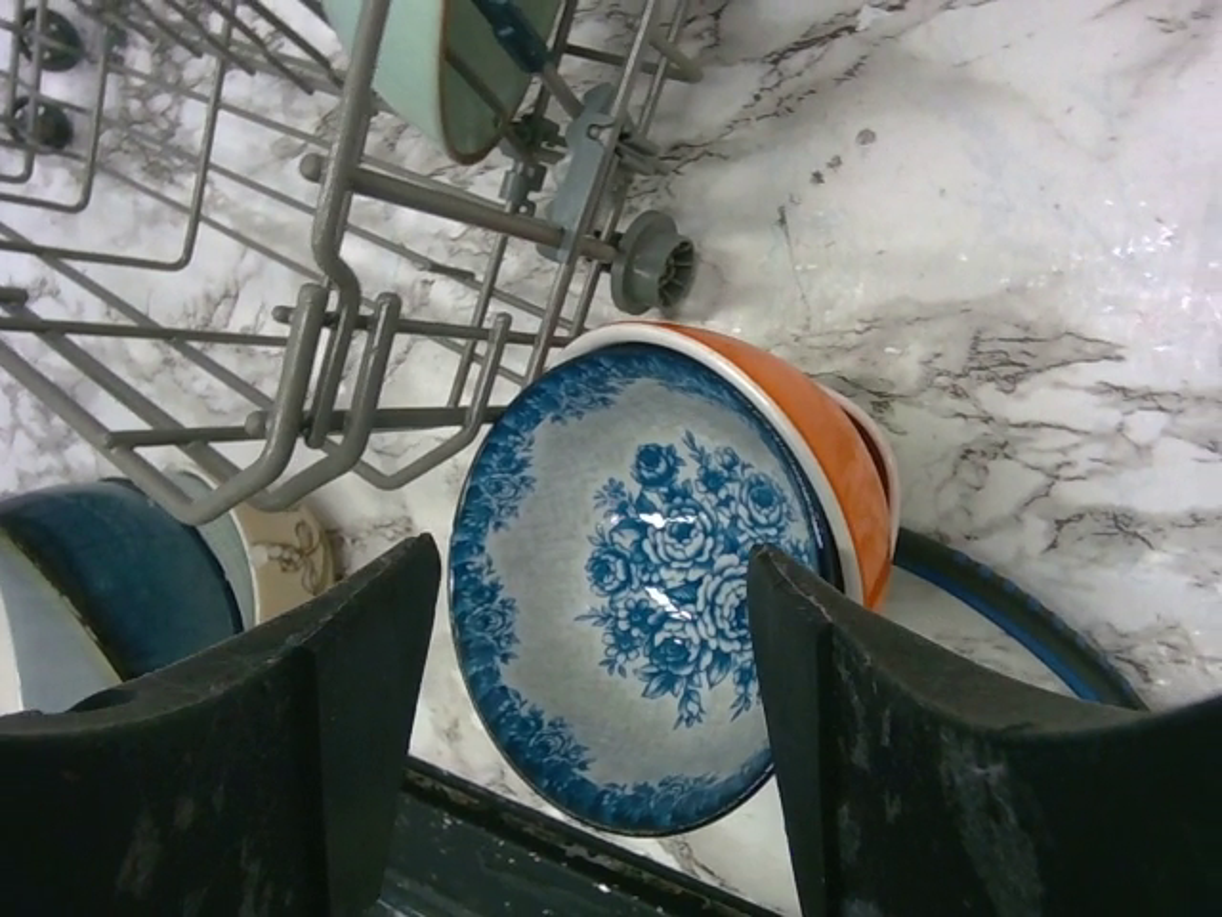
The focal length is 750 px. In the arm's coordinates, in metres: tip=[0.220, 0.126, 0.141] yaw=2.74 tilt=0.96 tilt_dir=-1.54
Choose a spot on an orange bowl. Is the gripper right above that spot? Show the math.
Orange bowl: pixel (825, 459)
Where the gripper would land: (738, 523)
Error right in the picture ≈ 0.037 m
Error up in the picture ≈ 0.019 m
Picture right, in the arm's axes = (cos(yaw), sin(yaw)) = (cos(2.74), sin(2.74)) = (-0.920, 0.391)
Picture up, in the arm's axes = (-sin(yaw), cos(yaw)) = (-0.391, -0.920)
Move = error right × picture right + error up × picture up = 0.037 × (-0.920, 0.391) + 0.019 × (-0.391, -0.920) = (-0.041, -0.003) m
Target = tip + move = (0.220, 0.126) + (-0.041, -0.003) = (0.179, 0.123) m
Length of the move = √((-0.041)² + (-0.003)²) = 0.041 m
Lined up (within 0.02 m)? 0.041 ≥ 0.02, so no
